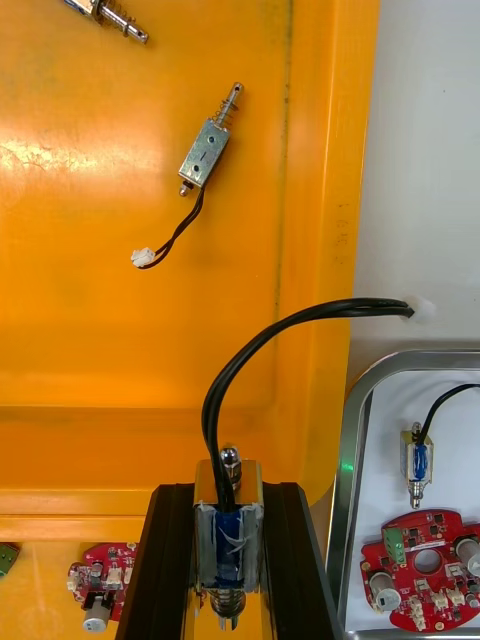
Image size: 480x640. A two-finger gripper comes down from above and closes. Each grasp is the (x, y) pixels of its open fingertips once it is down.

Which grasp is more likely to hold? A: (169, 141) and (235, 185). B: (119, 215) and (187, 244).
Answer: A

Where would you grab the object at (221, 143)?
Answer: [[163, 159], [229, 190]]

